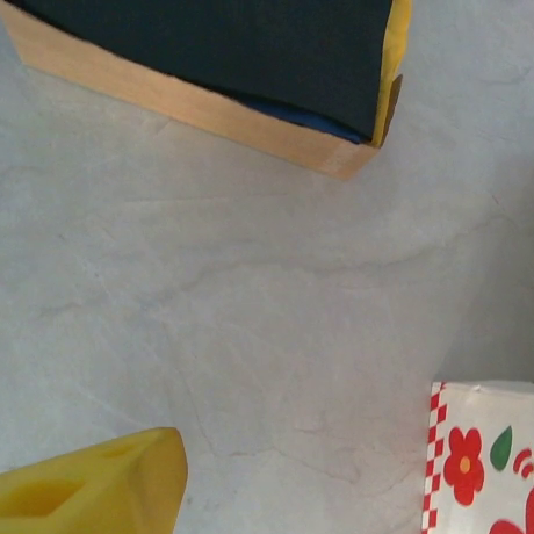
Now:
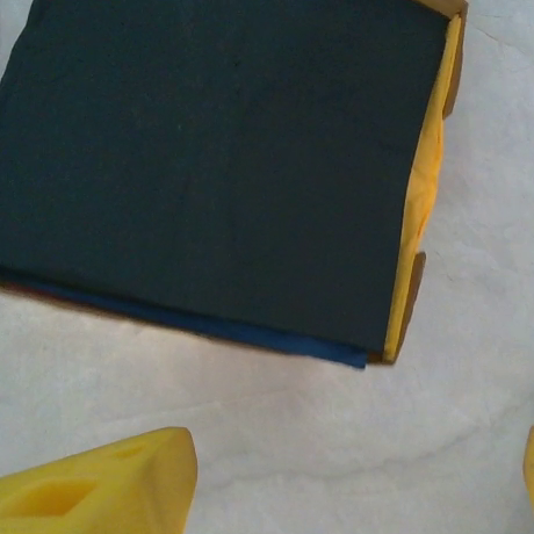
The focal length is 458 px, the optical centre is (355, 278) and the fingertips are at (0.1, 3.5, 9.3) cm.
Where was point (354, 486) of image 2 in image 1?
[339, 280]
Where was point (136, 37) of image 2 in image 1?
out of view
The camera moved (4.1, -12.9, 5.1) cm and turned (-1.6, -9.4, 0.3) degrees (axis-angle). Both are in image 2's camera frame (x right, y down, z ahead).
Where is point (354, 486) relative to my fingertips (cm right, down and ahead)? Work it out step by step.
In image 1: (339, 280)
Lens distortion: small
With the camera's turn undone = (339, 280) rotated by (1.6, 9.4, -0.3) degrees = (414, 267)
Disparity in y = 267 − 486 = -219 px
Pixels from centre = 267 − 278 = -11 px
Depth = (focal length × move down − pixels from centre × move ahead) ÷ disparity = (458 × (-12.9) − (-11) × 5.1) ÷ (-219) = (-5908.2 − (-56.1)) ÷ (-219) = -5852.1 ÷ (-219) = 26.7 cm
Right of the camera = (x − centre x) × depth ÷ focal length = (354 − 355) × 26.7 ÷ 458 = -0.1 cm
Down from the camera = (y − centre y) × depth ÷ focal length = (486 − 278) × 26.7 ÷ 458 = 12.1 cm
Offset = (right, down, depth) − fingertips = (-0.1, 12.1, 26.7) − (0.1, 3.5, 9.3) = (-0.2, 8.6, 17.4) cm
If I closed now, would that point be between the fingertips? no
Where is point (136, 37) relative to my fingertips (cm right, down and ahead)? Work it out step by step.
In image 1: out of view, so can't triangulate
Estimated depth ≈ 22.0 cm
Right of the camera ≈ -10.7 cm
Down from the camera ≈ -11.8 cm
Offset = (right, down, depth) − fingertips = (-10.7, -11.8, 22.0) − (0.1, 3.5, 9.3) = (-10.8, -15.3, 12.7) cm
If I closed now, would that point be between the fingertips? no
